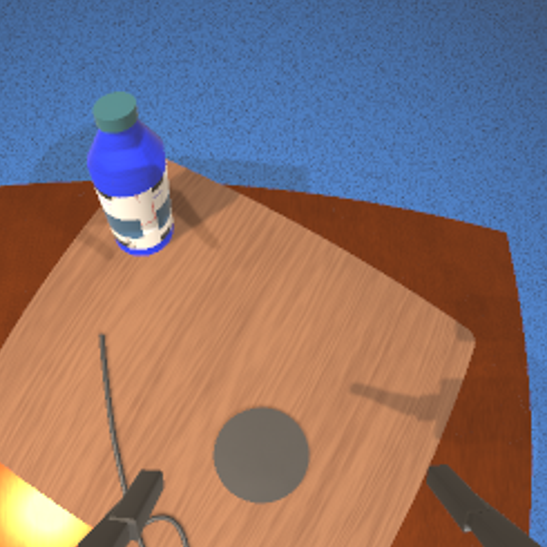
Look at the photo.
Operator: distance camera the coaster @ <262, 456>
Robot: 33.4 centimeters, roughly.
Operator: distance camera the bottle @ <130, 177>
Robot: 28.9 centimeters, roughly.
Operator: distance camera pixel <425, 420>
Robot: 37.4 centimeters, roughly.
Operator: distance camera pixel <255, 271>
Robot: 41.0 centimeters, roughly.
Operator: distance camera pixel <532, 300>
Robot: 141.2 centimeters, roughly.
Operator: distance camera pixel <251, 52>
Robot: 171.0 centimeters, roughly.
